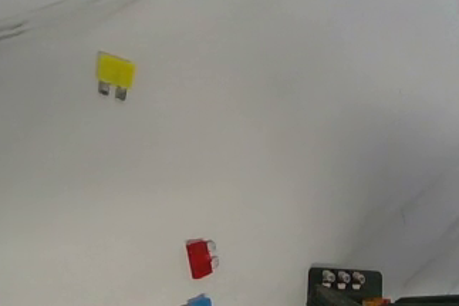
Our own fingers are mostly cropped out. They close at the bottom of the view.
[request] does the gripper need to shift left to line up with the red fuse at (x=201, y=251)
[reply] Nope
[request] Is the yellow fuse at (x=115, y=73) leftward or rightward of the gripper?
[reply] Left
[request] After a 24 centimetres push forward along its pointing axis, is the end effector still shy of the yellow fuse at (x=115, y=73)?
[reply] Nope
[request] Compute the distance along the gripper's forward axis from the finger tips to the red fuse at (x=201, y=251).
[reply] 9.8 centimetres
